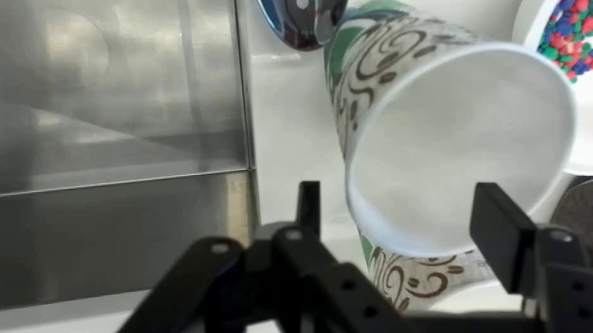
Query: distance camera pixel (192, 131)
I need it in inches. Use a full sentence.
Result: Along the camera's viewing axis, pixel (192, 131) is 18.1 in out.
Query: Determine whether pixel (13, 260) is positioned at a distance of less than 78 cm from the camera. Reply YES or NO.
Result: YES
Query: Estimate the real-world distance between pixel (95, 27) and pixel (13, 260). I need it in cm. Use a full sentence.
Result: Measured point to point, pixel (95, 27) and pixel (13, 260) are 20.6 cm apart.
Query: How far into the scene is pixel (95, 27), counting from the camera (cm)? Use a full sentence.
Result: Along the camera's viewing axis, pixel (95, 27) is 39.5 cm out.
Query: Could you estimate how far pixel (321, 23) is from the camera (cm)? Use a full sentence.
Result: The distance from the camera to pixel (321, 23) is 21.3 cm.
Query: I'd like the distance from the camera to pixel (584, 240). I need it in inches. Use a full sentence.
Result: The camera is separated from pixel (584, 240) by 12.5 in.
